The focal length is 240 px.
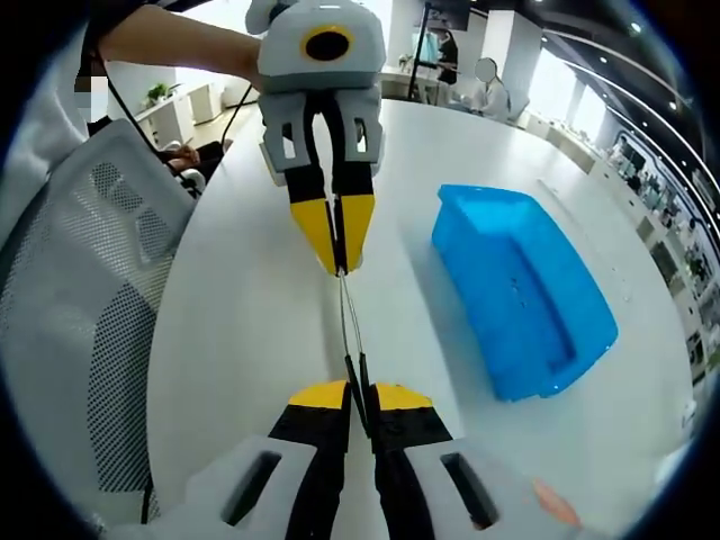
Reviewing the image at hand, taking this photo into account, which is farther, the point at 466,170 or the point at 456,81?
the point at 456,81

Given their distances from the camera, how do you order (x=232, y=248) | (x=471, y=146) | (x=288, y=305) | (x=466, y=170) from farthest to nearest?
(x=471, y=146), (x=466, y=170), (x=232, y=248), (x=288, y=305)

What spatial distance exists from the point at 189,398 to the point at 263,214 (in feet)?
0.573

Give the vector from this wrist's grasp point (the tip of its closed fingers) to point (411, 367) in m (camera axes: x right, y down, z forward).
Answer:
(0.027, -0.004, 0.013)

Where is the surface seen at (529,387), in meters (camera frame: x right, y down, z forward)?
(0.093, 0.062, 0.097)

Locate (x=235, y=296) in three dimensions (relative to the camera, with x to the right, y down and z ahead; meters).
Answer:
(-0.093, 0.015, 0.158)

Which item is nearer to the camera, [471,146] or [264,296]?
[264,296]

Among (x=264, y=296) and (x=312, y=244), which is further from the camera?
(x=264, y=296)

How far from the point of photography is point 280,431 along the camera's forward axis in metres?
0.062

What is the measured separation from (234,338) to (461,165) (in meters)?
0.364

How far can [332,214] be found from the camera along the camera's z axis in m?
0.219

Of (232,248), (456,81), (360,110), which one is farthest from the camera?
(456,81)

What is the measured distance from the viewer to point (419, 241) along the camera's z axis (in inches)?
8.07

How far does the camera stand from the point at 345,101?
0.123m

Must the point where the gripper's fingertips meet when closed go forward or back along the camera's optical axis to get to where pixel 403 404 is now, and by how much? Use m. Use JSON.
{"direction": "back", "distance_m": 0.040}

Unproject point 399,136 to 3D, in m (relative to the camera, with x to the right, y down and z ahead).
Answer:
(0.067, -0.243, 0.362)

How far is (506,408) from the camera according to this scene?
12.1 cm

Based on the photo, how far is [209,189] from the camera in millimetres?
239

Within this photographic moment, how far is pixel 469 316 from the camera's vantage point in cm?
16.0

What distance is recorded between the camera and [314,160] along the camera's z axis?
128 mm

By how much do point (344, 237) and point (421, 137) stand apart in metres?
0.349

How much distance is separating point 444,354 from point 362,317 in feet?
0.199

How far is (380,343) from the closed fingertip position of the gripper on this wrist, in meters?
0.029

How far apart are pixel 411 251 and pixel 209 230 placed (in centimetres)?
19.2

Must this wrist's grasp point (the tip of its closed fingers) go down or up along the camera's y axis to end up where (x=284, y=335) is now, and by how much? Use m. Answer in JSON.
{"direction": "up", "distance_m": 0.023}

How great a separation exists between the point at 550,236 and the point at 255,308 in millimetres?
262

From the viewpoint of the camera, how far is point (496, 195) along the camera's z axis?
183 millimetres
